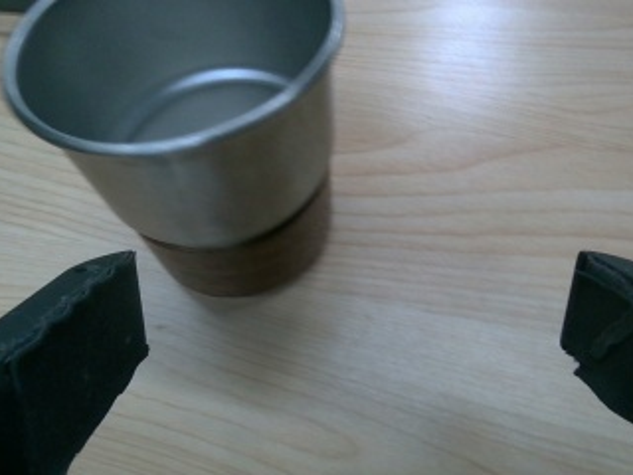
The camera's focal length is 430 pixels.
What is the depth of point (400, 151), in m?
0.186
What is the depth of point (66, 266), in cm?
16.8
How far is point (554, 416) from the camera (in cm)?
12.8
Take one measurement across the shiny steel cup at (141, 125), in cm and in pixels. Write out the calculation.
Real span: about 6.7 cm
Opposite edges: (26, 125), (331, 125)
Span in the image = 331 - 26 = 305 px
